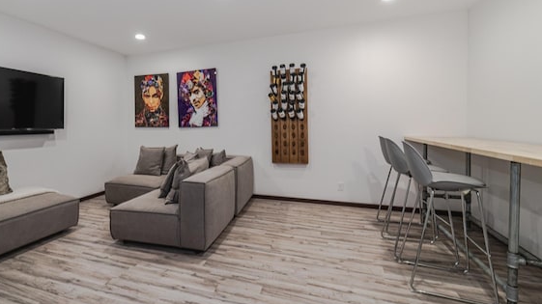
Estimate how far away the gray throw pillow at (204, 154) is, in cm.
367.1
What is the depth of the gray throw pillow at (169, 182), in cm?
268.5
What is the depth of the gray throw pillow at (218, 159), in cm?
346.3
